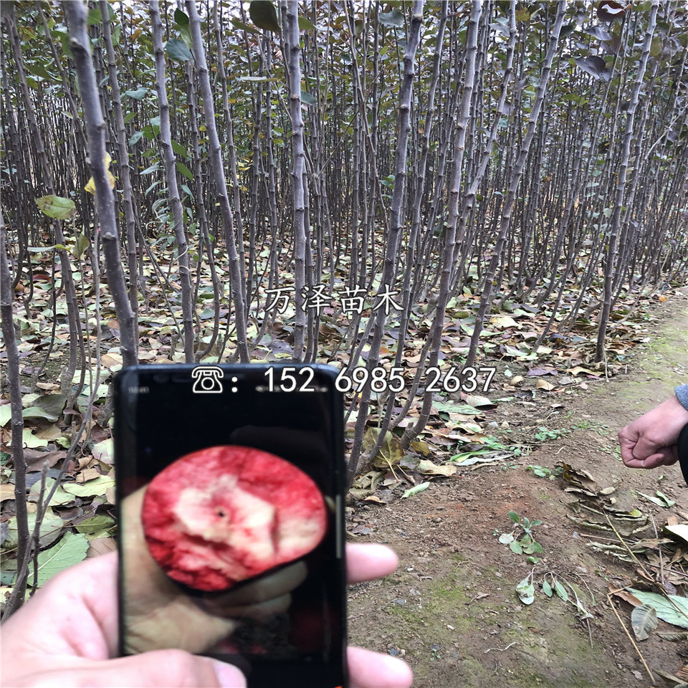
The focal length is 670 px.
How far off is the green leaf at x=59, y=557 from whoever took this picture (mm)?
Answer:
814 mm.
